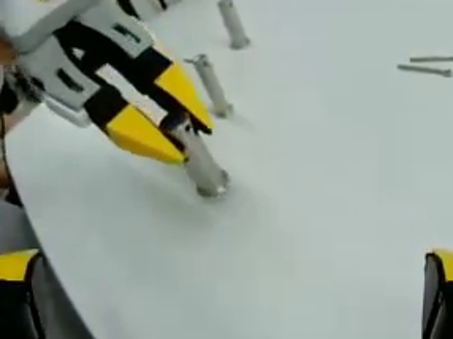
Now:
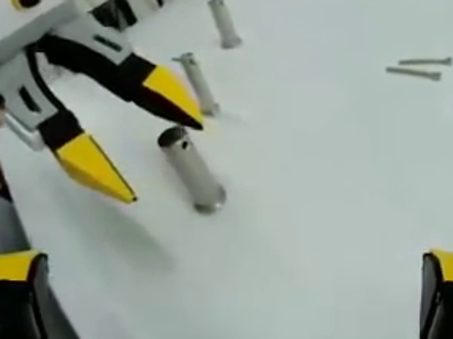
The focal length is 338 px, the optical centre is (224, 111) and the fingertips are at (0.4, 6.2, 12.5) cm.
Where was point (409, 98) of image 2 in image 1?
[416, 95]
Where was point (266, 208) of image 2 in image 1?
[277, 205]
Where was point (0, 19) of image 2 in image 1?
[24, 10]
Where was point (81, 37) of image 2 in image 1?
[102, 26]
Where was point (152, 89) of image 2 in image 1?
[165, 89]
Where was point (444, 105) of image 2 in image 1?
[450, 102]
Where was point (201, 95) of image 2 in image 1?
[214, 97]
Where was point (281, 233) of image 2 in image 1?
[291, 229]
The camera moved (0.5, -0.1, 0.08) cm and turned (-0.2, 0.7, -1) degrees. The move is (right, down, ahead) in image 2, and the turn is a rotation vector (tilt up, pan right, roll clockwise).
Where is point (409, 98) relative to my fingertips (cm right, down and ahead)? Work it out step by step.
Same point in image 1: (416, 95)
Lens distortion: too large to triangulate
Depth by eye ≈ 24.2 cm
Right of the camera ≈ 14.9 cm
Down from the camera ≈ -1.0 cm
Offset = (right, down, depth) - fingertips = (14.9, -1.0, 24.2) - (0.4, 6.2, 12.5) = (14.5, -7.2, 11.7) cm
Between the fingers? no
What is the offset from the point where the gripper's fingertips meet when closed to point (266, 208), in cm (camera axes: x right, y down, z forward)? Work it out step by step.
Same point in image 1: (277, 205)
Lens distortion: small
Corrected for the turn = (277, 205) rotated by (0.2, -0.7, 1) degrees = (271, 204)
Disparity in x = 271 - 266 = 5 px, too small to triangulate
Depth by eye ≈ 21.3 cm
Right of the camera ≈ 2.8 cm
Down from the camera ≈ 6.4 cm
Offset = (right, down, depth) - fingertips = (2.8, 6.4, 21.3) - (0.4, 6.2, 12.5) = (2.4, 0.2, 8.8) cm
Between the fingers? no
